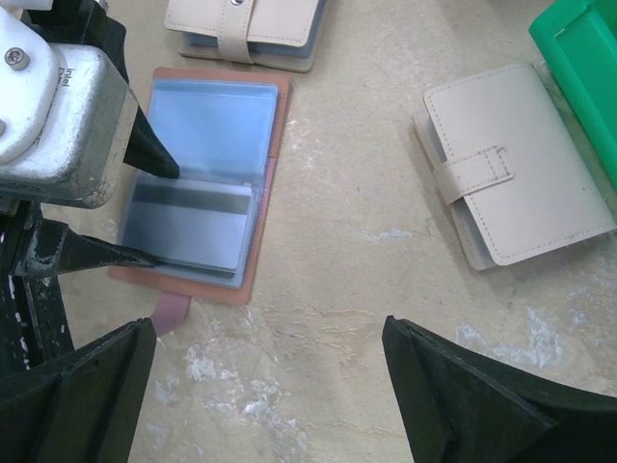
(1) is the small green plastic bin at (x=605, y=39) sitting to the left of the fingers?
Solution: No.
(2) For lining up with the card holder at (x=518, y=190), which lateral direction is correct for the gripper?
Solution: Right.
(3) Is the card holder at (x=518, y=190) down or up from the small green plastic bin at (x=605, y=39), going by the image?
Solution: Down.
